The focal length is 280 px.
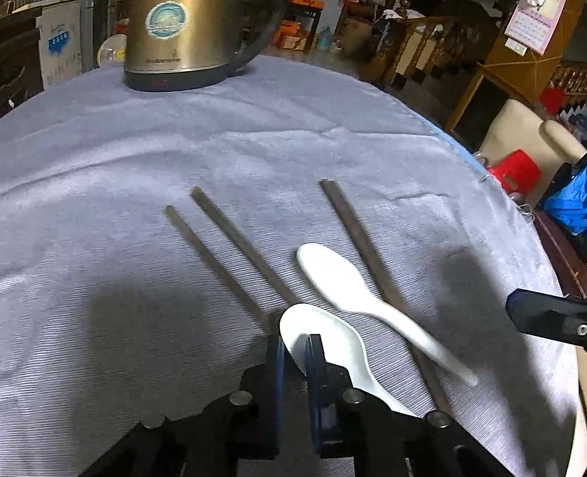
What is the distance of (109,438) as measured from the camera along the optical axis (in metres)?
0.08

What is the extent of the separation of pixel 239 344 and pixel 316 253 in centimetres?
6.8

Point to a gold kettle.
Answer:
[186,28]

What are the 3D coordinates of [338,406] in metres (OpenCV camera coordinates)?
(0.014, 0.049, 0.071)

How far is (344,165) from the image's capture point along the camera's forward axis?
0.819ft

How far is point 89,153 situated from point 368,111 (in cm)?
35.8

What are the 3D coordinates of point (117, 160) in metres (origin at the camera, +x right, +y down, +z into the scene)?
(-0.141, -0.068, 0.189)

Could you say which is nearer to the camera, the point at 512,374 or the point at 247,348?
the point at 247,348

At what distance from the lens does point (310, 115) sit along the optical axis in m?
0.31

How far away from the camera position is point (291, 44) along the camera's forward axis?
10.670ft

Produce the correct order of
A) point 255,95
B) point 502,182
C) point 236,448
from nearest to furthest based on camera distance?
point 236,448 → point 255,95 → point 502,182

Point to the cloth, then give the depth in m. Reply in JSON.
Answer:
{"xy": [85, 178], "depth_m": 0.169}

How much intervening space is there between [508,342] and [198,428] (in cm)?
22.9

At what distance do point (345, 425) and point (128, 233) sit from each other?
0.500 feet

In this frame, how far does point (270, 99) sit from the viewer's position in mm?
318

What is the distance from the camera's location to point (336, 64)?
3.20 meters

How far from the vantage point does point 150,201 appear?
0.17 meters

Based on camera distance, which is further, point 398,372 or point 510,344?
point 510,344

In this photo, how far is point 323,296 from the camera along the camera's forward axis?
152 mm
